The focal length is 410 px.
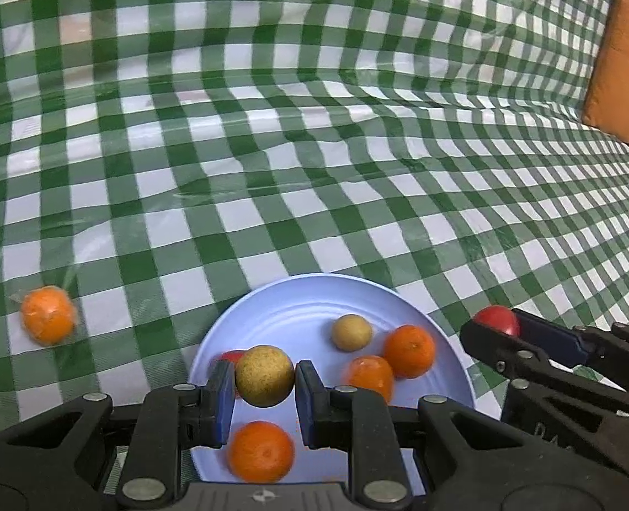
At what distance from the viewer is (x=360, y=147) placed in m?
0.433

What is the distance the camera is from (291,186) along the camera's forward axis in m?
0.372

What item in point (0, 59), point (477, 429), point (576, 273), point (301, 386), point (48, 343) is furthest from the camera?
point (576, 273)

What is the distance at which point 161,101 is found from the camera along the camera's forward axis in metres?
0.393

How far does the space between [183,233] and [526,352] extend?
0.255 metres

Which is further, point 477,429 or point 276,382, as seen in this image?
point 276,382

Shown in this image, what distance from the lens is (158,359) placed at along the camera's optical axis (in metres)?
0.252

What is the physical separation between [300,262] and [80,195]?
0.645ft

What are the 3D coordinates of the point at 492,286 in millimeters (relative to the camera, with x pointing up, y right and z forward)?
(-29, 178, 380)

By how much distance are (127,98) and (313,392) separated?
1.301 ft

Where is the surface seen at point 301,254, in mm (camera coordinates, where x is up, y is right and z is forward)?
(1, -10, 331)

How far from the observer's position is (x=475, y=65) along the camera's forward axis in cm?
58.6

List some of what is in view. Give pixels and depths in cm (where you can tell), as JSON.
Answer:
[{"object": "smaller tan fruit", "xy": [351, 331], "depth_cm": 28.0}, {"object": "tan round fruit", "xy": [265, 376], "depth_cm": 13.7}, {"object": "red fruit", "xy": [232, 356]}, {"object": "green-and-white checked cloth", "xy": [278, 123], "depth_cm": 41.3}, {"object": "pale blue plate", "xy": [278, 300], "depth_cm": 28.4}]

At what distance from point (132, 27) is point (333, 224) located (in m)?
0.291

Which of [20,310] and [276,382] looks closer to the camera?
[276,382]

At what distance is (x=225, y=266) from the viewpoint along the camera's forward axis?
303 mm

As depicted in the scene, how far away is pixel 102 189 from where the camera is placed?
1.039 ft

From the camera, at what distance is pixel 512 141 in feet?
1.903
